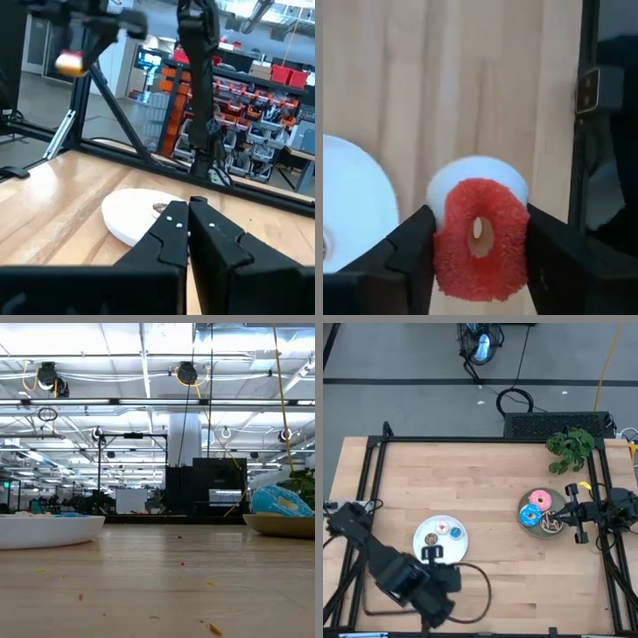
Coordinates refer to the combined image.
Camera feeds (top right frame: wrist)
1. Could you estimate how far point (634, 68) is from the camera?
roughly 33.9 cm
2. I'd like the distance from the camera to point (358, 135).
roughly 32.3 cm
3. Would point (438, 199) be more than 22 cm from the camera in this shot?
no
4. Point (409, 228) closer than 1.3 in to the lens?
no
